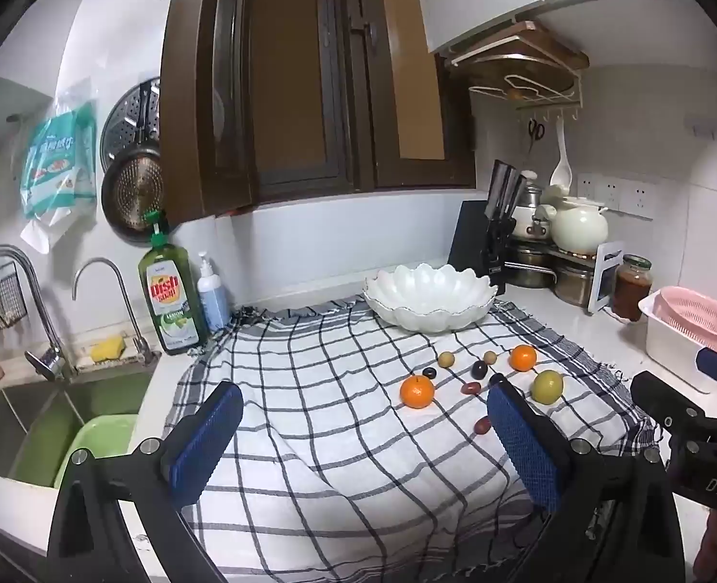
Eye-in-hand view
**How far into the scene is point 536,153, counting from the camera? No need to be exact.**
66 centimetres

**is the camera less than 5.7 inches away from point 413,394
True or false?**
false

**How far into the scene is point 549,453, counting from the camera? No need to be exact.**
6 centimetres

